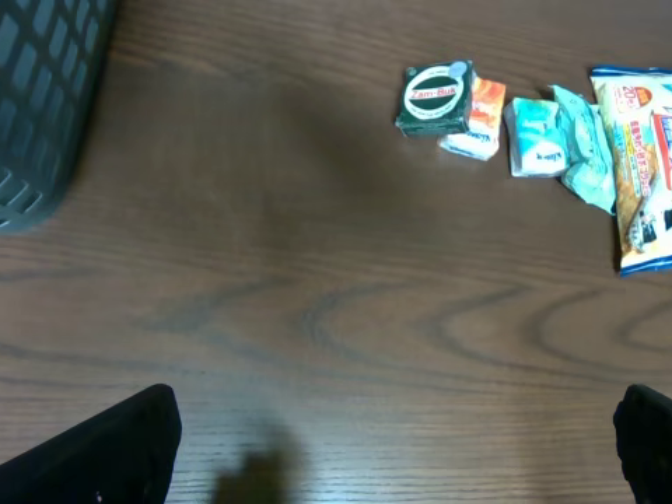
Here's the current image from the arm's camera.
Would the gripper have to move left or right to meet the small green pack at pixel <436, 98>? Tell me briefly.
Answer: Going by the photo, right.
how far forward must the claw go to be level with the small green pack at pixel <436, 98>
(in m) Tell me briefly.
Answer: About 0.355 metres, forward only.
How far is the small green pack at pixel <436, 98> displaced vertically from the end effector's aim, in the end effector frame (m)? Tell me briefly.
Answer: Approximately 0.017 metres up.
